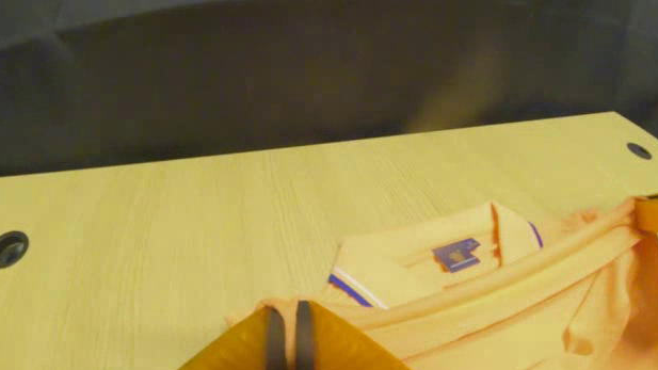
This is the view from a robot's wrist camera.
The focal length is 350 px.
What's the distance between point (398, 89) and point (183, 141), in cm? My estimate is 26.3 centimeters.
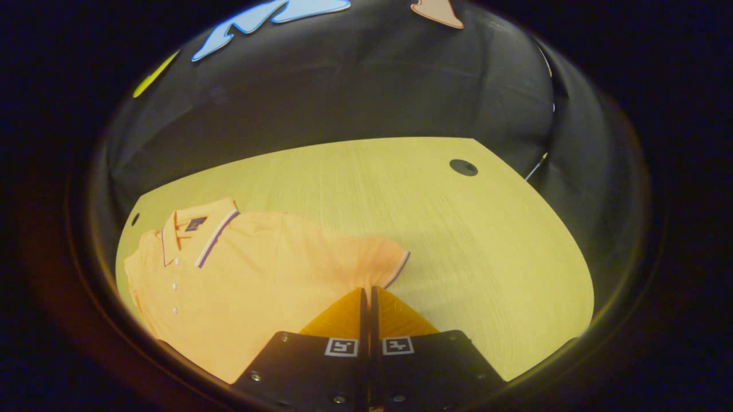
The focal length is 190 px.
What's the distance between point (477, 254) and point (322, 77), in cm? My estimate is 39.8 centimeters.
